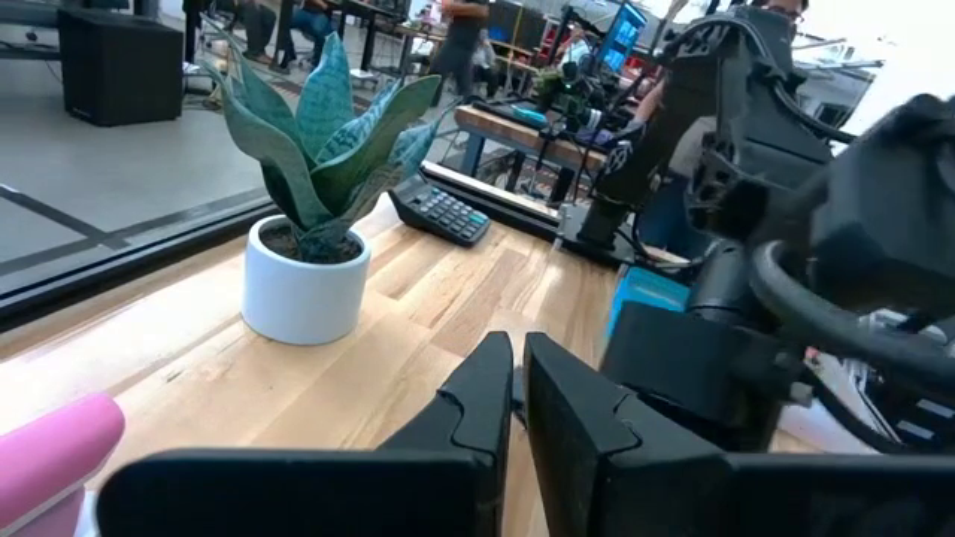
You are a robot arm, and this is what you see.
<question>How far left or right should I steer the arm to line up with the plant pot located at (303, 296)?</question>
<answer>14.8 cm to the left</answer>
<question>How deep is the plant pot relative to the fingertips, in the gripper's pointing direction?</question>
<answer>24.8 cm</answer>
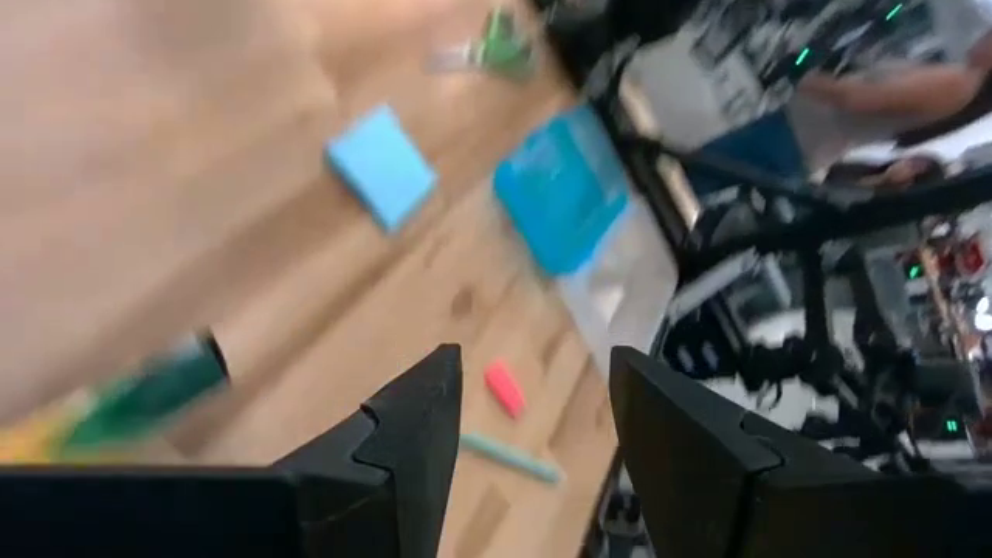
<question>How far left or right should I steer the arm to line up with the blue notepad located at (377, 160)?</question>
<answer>10.9 cm to the left</answer>
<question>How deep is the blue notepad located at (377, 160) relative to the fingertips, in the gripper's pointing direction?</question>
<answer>31.3 cm</answer>
